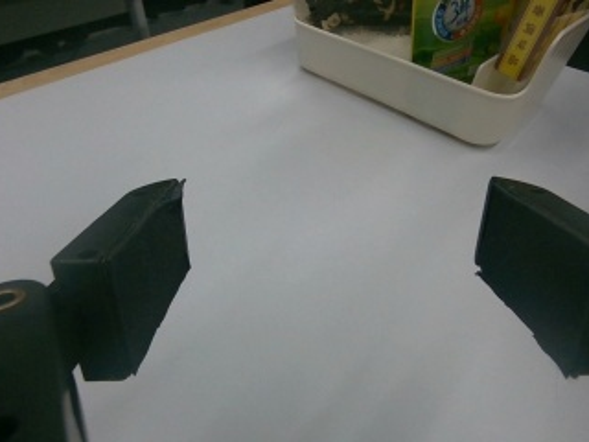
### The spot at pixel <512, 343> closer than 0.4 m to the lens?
Yes

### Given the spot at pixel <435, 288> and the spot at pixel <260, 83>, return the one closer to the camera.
The spot at pixel <435, 288>

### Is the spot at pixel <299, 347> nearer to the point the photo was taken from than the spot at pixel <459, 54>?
Yes

